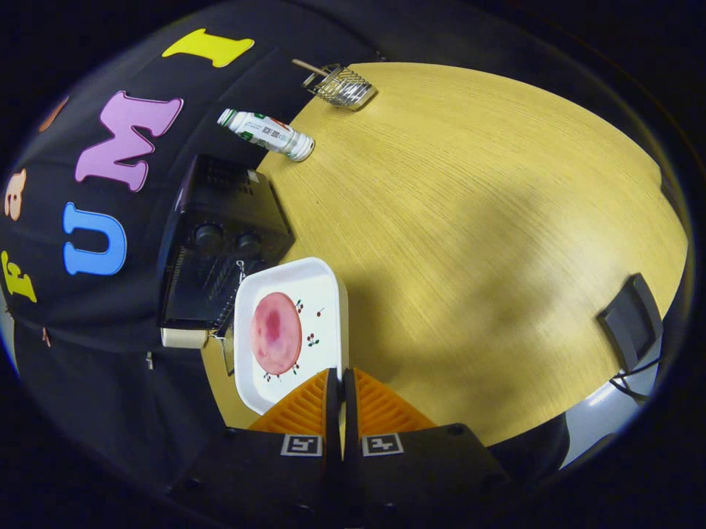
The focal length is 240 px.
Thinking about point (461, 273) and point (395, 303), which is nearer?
point (461, 273)

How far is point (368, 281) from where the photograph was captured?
0.279 metres

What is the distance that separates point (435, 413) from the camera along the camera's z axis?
188 mm

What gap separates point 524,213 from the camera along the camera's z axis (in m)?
0.170

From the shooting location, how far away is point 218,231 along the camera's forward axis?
0.277 m

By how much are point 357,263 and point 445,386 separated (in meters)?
0.189

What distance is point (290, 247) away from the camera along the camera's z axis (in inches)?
15.65

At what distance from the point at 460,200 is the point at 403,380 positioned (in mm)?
220

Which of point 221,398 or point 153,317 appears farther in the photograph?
point 153,317

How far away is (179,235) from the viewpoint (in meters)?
0.250

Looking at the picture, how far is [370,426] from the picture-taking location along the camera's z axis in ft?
0.258

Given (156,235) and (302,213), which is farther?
(156,235)

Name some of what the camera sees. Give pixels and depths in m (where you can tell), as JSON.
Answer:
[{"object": "white square plate", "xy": [316, 294]}, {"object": "pale door handle", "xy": [184, 338], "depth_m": 0.584}, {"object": "white bottle", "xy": [268, 134], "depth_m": 0.338}, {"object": "black toaster oven", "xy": [220, 220], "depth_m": 0.274}, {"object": "wire rack", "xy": [228, 297]}, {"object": "wire basket", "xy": [342, 87]}]

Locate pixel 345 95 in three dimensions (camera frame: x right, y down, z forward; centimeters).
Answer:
(-0.9, -33.6, 31.8)

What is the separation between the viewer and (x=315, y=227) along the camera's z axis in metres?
0.366

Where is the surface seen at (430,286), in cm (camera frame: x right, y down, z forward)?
(7.6, 2.4, 22.6)

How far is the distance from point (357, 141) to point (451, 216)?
22.1cm

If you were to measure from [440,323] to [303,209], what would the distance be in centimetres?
30.4
